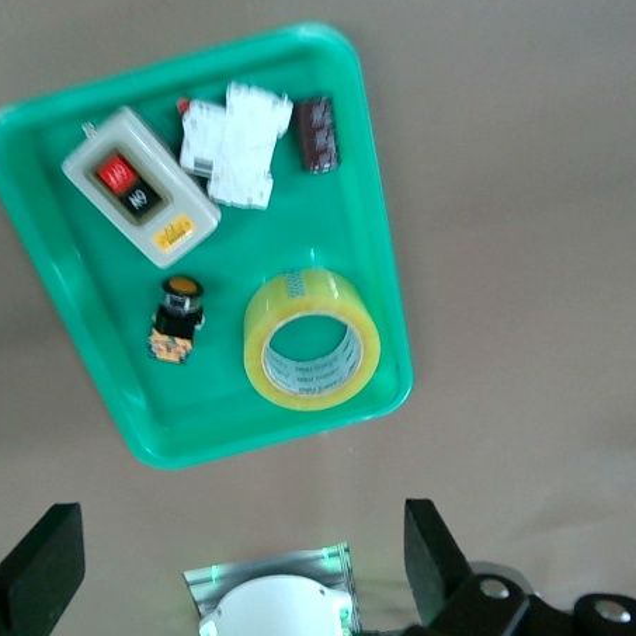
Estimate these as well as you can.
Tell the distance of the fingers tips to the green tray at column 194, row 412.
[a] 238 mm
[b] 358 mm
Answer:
[b]
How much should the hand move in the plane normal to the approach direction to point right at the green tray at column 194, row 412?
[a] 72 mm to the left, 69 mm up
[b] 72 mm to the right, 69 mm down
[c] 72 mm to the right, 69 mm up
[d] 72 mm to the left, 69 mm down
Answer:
[d]
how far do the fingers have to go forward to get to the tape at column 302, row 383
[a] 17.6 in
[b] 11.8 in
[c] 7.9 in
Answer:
[b]
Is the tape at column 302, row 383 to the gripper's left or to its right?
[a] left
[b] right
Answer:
[b]
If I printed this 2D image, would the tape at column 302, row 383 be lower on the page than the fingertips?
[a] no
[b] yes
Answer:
[a]
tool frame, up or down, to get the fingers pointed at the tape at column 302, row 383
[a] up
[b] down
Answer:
[b]
